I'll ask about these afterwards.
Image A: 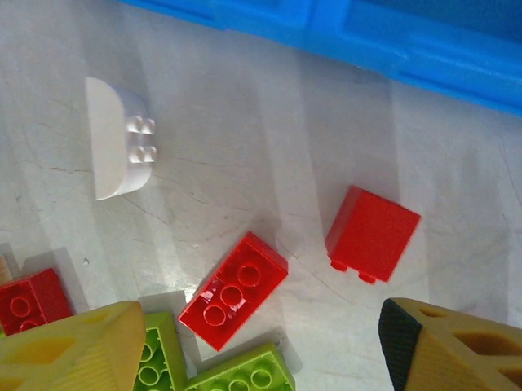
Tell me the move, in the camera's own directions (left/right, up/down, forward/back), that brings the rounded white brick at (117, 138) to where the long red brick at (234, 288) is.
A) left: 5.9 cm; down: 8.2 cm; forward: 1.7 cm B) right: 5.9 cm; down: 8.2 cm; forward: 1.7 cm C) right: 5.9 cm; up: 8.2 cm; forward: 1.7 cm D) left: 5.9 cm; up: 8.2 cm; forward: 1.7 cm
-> B) right: 5.9 cm; down: 8.2 cm; forward: 1.7 cm
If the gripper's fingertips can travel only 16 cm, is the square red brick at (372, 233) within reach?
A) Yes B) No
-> A) Yes
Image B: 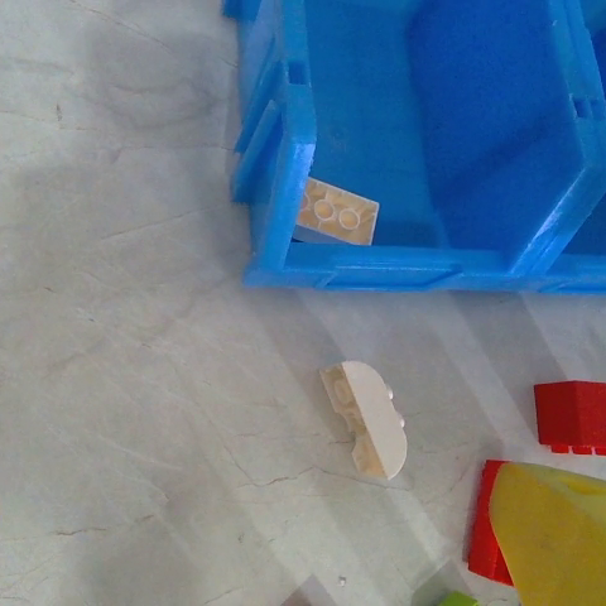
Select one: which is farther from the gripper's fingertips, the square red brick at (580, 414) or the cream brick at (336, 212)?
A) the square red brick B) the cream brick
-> A) the square red brick
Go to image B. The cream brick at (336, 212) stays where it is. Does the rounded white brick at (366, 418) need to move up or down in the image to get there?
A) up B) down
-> A) up
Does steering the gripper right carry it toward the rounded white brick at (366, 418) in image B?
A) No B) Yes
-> B) Yes
